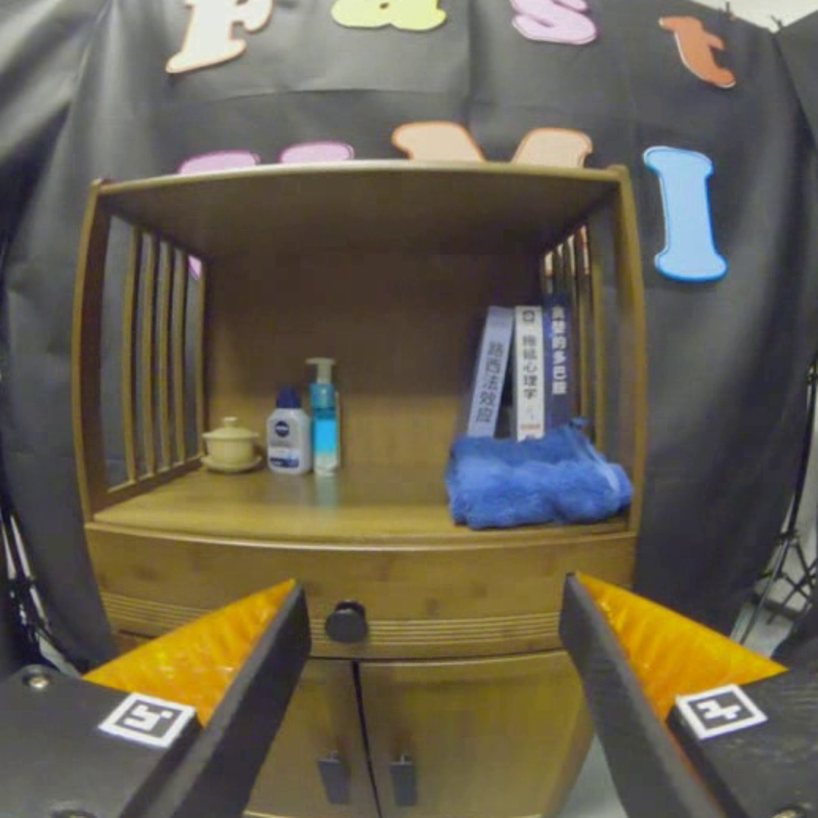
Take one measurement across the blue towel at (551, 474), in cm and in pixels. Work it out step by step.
Physical size ≈ 16.6 cm
Opposite edges: (446, 482), (623, 470)
Apparent size = √((623 − 446)² + (482 − 470)²) = 177 px
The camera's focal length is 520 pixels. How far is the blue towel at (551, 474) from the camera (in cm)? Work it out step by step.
Distance = focal length × physical size / apparent size = 520 × 16.6 / 177 = 48.8 cm
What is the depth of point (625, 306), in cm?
46.5
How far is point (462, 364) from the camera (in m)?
0.80
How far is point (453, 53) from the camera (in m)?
0.82
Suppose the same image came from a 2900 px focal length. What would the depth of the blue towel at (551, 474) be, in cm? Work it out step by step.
Distance = focal length × physical size / apparent size = 2900 × 16.6 / 177 = 272.0 cm
